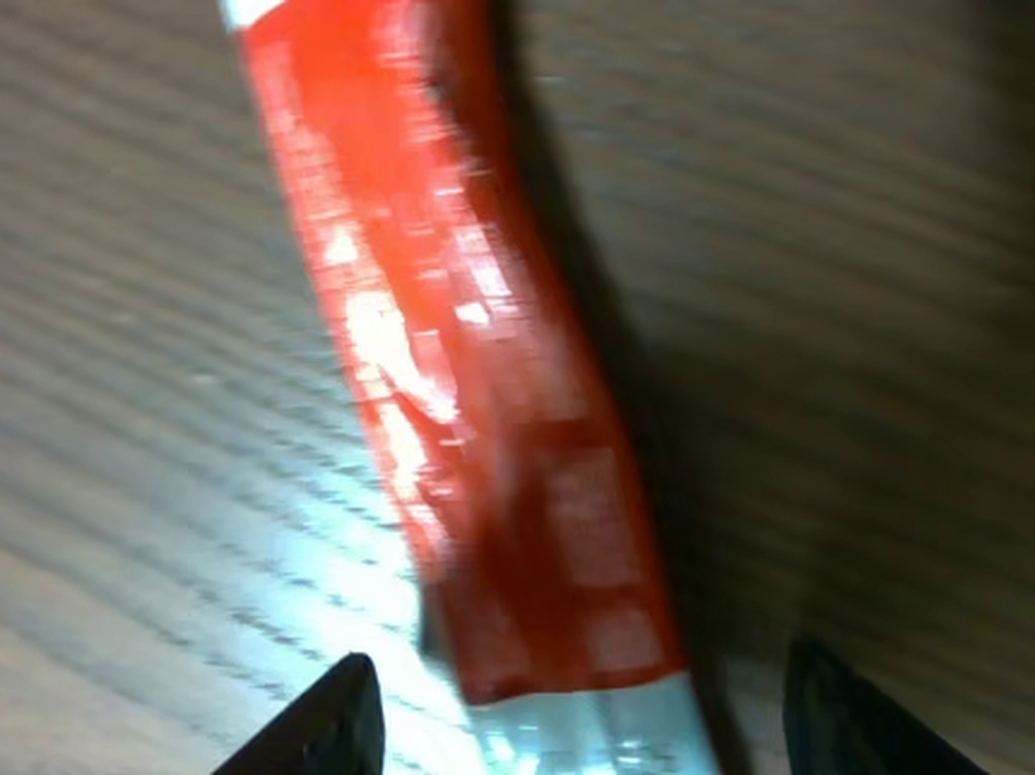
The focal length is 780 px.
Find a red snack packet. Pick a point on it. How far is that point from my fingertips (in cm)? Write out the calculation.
Where the fingertips would meet: at (563, 716), depth ≈ 9.5 cm
Red snack packet: at (501, 446), depth ≈ 8.8 cm
Forward = object depth - fingertip depth = 8.8 - 9.5 = -0.7 cm
Right of the fingertips ≈ -0.7 cm
Down from the fingertips ≈ -3.3 cm
Straight-line distance = sqrt(forward^2 + right^2 + down^2) = sqrt((-0.7)^2 + (-0.7)^2 + (-3.3)^2) = 3.4 cm
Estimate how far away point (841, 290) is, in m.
0.091
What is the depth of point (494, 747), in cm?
9.8
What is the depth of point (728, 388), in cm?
9.5
